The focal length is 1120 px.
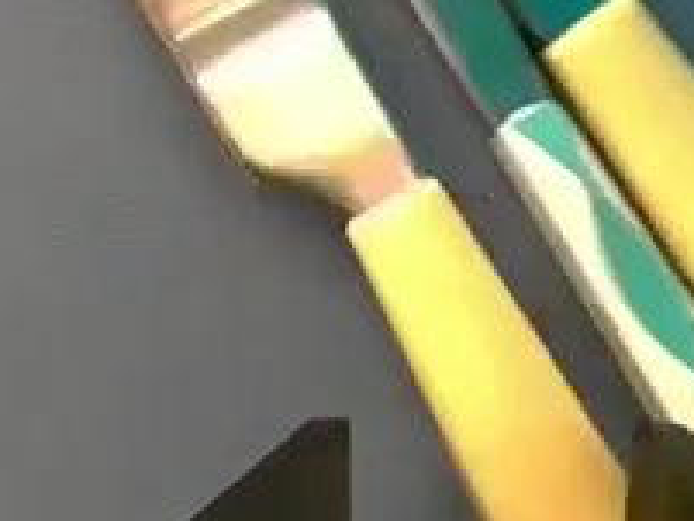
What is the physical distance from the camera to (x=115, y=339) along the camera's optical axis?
110 mm

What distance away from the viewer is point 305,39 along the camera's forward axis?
0.11 meters

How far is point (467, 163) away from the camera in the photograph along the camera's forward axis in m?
0.11

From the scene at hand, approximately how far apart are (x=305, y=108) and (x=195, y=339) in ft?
0.08

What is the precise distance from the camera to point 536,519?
107mm

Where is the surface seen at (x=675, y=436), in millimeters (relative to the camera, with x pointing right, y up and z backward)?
(30, -16, -100)

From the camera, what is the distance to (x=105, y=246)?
0.359 feet

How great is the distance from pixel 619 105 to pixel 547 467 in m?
0.04

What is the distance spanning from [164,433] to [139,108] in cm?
3.2

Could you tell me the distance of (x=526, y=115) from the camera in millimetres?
108

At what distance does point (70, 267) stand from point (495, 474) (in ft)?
0.15

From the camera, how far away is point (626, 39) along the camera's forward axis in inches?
4.20

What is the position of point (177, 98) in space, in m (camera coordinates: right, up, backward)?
(-0.016, 0.016, -0.108)

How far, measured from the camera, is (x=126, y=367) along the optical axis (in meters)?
0.11

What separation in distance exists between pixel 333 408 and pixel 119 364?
0.070ft

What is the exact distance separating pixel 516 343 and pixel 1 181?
2.04 inches

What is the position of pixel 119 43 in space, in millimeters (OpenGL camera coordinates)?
(-22, 21, -108)

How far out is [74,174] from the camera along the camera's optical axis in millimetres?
109
